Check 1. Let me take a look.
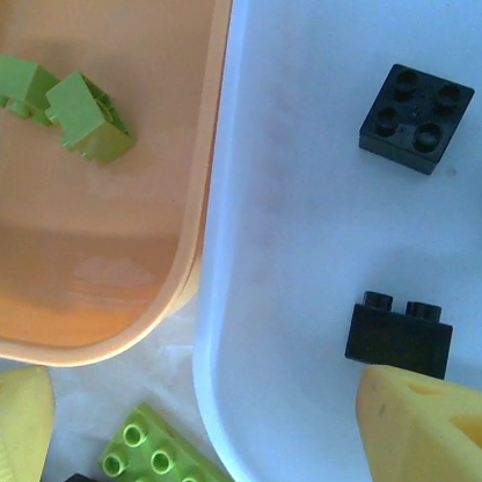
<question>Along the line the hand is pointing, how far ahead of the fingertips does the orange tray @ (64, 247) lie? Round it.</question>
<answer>Around 13 cm.</answer>
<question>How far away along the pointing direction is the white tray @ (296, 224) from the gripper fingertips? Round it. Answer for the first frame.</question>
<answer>Around 11 cm.</answer>
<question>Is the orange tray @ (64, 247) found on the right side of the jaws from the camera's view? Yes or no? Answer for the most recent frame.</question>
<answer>No.</answer>
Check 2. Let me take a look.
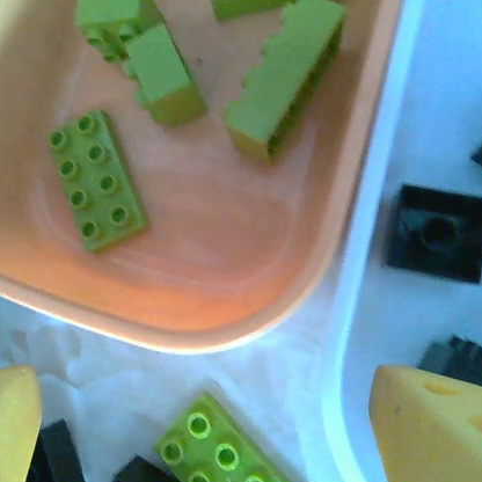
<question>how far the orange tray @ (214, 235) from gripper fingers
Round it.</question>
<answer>Around 12 cm.</answer>
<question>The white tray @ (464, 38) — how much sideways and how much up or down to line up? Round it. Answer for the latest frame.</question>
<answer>11 cm right / 6 cm up.</answer>
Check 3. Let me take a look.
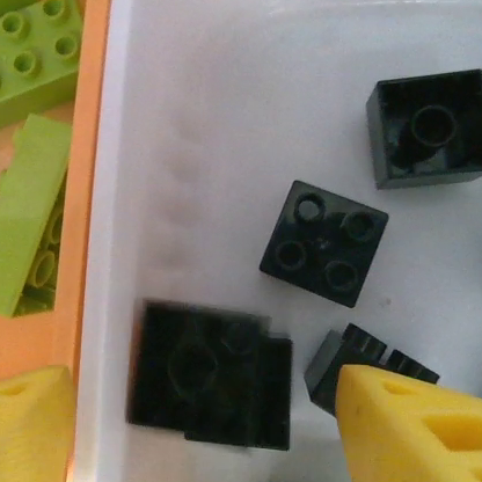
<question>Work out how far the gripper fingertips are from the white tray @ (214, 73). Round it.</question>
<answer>Around 12 cm.</answer>
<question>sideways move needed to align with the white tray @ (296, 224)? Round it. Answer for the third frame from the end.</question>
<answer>4 cm right.</answer>
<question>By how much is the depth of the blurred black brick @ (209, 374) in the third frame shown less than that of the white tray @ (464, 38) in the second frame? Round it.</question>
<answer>5 cm.</answer>
